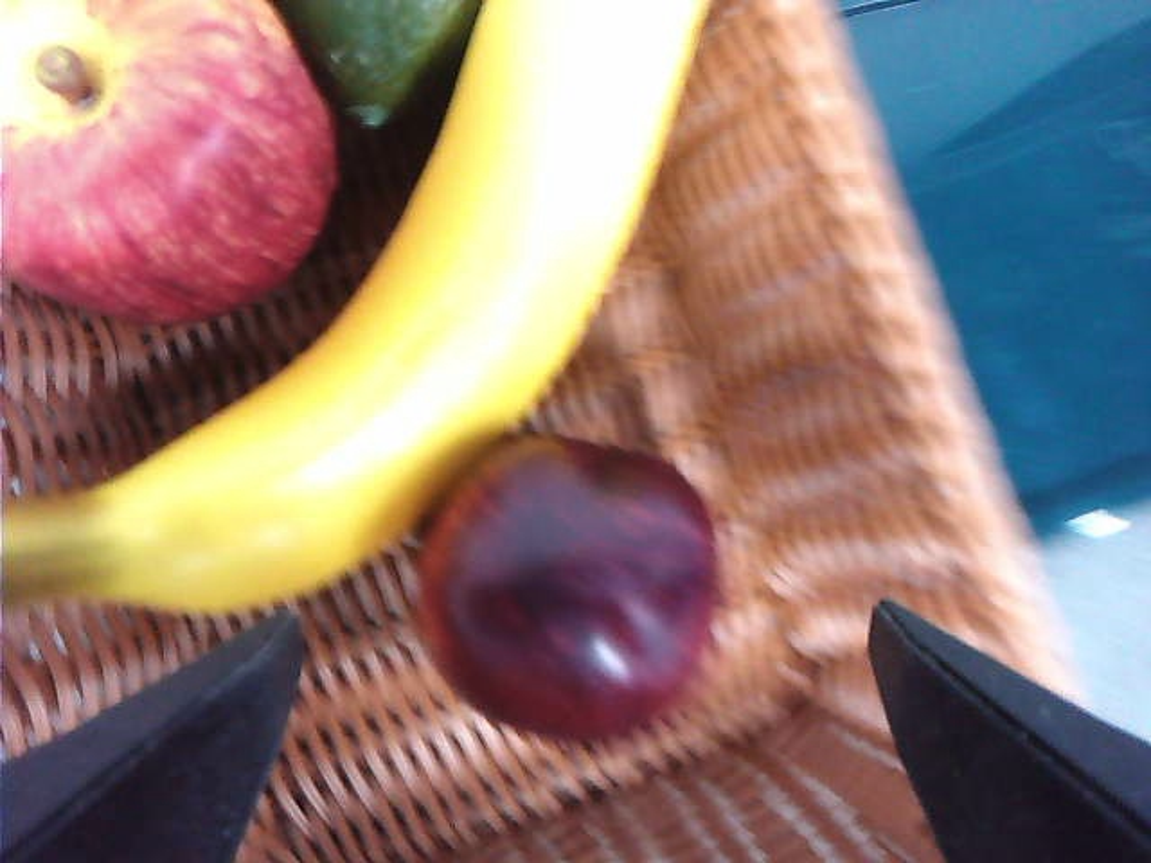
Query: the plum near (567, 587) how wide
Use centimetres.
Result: 5.5 cm.
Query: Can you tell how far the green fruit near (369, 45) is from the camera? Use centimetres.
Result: 16.1 cm.
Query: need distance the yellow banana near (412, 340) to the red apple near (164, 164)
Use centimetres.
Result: 4.9 cm.
